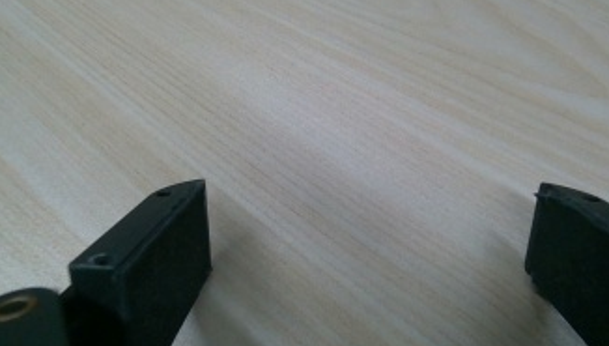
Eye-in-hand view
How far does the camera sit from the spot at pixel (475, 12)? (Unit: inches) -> approximately 5.6 in
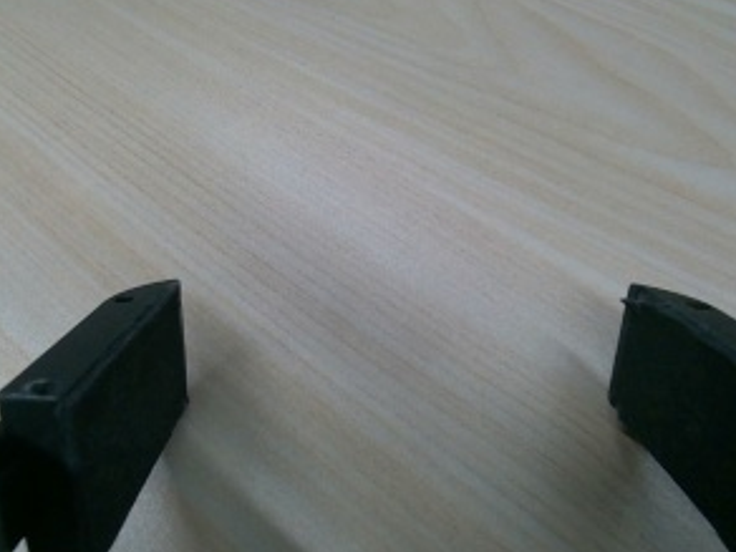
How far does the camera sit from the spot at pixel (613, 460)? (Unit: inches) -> approximately 3.8 in
